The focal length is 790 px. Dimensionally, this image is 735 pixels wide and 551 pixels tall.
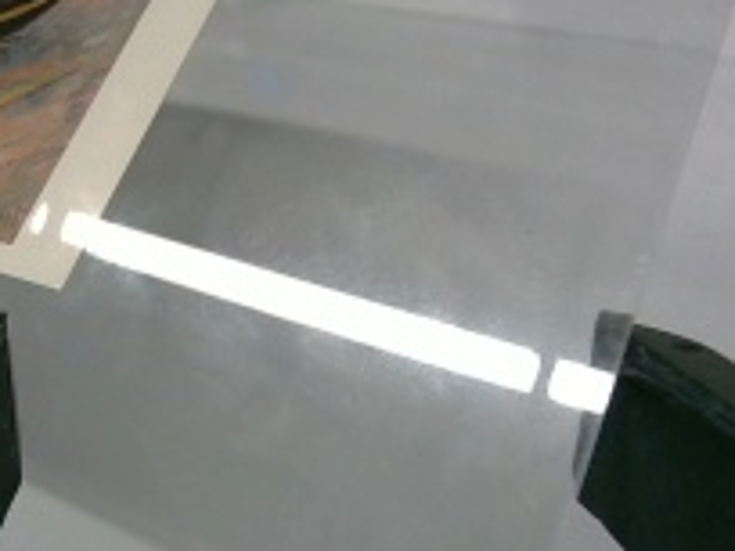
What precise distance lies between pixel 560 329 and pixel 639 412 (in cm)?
8.6

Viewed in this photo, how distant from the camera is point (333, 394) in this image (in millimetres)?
172

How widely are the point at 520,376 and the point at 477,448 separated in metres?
0.020

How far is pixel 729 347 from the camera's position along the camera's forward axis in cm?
17.7

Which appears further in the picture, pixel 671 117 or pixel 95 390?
pixel 671 117

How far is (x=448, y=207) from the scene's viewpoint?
0.666 ft

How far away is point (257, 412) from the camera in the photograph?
0.557 feet

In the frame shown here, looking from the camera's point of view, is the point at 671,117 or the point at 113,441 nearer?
the point at 113,441

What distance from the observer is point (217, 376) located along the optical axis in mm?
176

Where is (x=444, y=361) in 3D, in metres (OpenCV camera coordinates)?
(0.016, 0.019, 0.175)

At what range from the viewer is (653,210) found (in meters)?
0.201

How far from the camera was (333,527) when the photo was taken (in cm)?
15.0

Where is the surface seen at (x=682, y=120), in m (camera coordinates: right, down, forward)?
(0.079, -0.040, 0.220)

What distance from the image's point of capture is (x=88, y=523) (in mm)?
156

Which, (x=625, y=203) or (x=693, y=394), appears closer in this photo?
(x=693, y=394)

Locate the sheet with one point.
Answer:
(426, 117)

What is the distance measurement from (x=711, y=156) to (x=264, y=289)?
11.6 centimetres

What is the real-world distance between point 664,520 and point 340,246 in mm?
118
